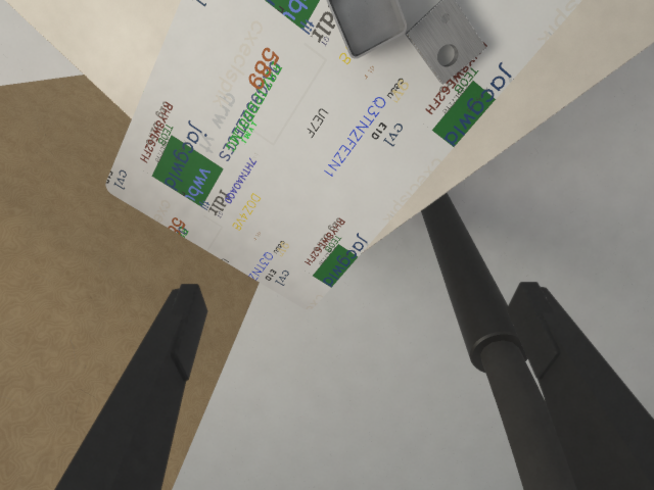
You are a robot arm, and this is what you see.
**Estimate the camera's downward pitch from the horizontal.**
roughly 61 degrees

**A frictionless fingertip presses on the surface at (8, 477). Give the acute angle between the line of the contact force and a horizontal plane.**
roughly 0 degrees

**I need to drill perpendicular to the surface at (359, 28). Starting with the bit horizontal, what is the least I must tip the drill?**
roughly 90 degrees

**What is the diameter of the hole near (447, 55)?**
roughly 0.9 in

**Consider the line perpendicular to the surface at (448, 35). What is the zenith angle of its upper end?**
roughly 0 degrees

